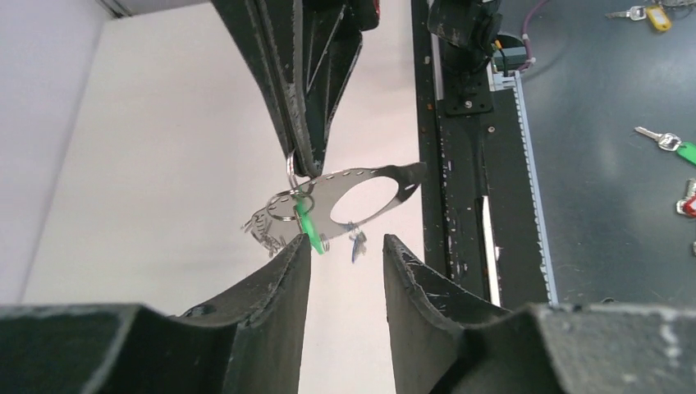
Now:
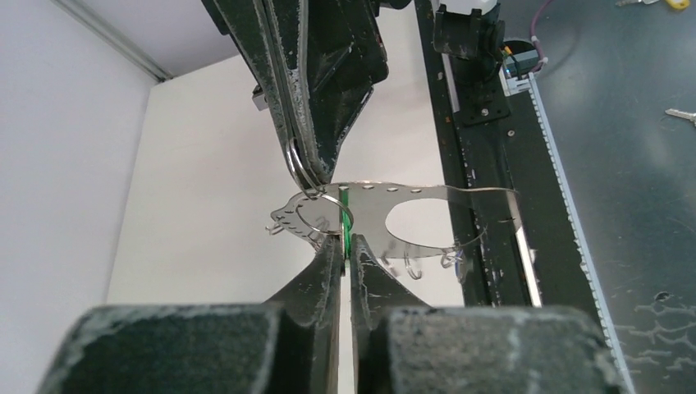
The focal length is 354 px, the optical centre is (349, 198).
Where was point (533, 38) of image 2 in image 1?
[524, 36]
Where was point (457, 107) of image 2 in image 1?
[441, 94]
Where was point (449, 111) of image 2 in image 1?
[432, 98]
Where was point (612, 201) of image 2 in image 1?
[577, 208]
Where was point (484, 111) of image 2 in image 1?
[468, 103]
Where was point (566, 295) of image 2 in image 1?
[524, 294]
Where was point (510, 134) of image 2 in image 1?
[491, 130]
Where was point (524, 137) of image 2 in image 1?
[504, 135]
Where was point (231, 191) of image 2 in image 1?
[192, 152]
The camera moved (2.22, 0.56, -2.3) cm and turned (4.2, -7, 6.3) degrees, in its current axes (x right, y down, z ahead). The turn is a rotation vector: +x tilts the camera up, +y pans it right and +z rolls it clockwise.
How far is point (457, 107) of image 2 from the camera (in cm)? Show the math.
Match in image 1: (441, 94)
Lens distortion: small
With the camera's turn undone = (441, 94) rotated by (-4.2, 7, -6.3) degrees = (475, 106)
Disparity in x = 475 - 457 = 18 px
Pixels from centre = 475 - 349 = 126 px
Depth = (focal length * move right - pixels from centre * move ahead) / disparity = (354 * 2.22 - 126 * (-2.3)) / 18 = (785.88 - (-289.8)) / 18 = 1075.68 / 18 = 59.8 cm
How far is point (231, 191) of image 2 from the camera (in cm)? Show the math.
Match in image 1: (192, 152)
Lens distortion: small
With the camera's turn undone = (192, 152) rotated by (-4.2, 7, -6.3) degrees = (239, 194)
Disparity in x = 239 - 231 = 8 px, too small to triangulate
Depth by eye: about 70.3 cm
